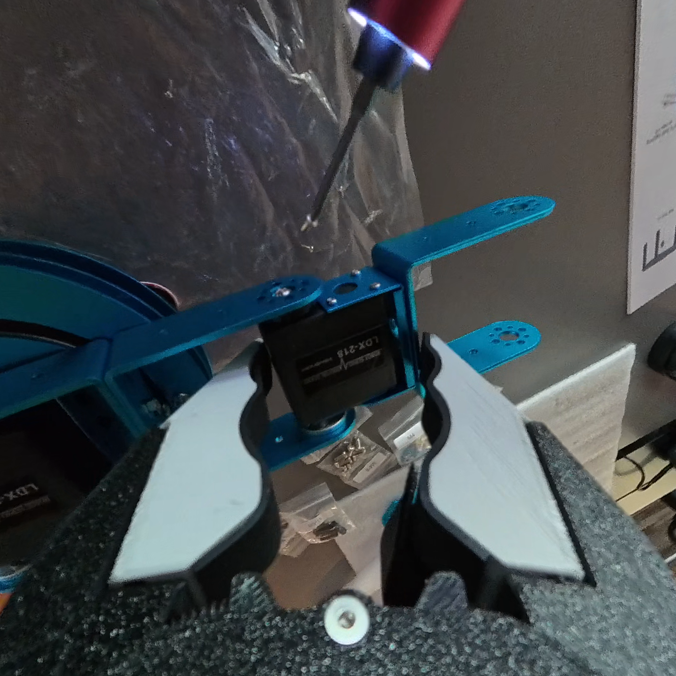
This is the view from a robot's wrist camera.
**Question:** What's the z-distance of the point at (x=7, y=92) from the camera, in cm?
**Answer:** The depth is 14.8 centimetres.

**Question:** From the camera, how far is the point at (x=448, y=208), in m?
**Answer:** Roughly 0.222 metres.

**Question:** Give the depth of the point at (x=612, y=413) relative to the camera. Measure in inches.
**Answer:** 14.2 inches from the camera.

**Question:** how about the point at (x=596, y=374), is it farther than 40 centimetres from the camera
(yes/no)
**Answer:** No

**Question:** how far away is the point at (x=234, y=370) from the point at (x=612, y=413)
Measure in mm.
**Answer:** approx 398 millimetres

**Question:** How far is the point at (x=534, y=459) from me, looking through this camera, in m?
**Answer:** I'd estimate 0.077 metres.

